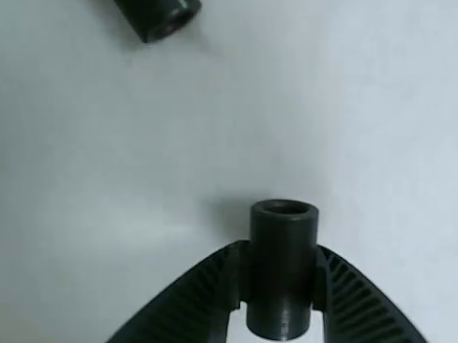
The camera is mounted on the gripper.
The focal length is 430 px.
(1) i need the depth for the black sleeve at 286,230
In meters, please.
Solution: Estimated at 0.114 m.
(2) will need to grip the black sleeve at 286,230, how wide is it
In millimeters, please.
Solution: Probably around 22 mm.
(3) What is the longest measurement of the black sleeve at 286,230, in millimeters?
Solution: It's about 41 mm long.
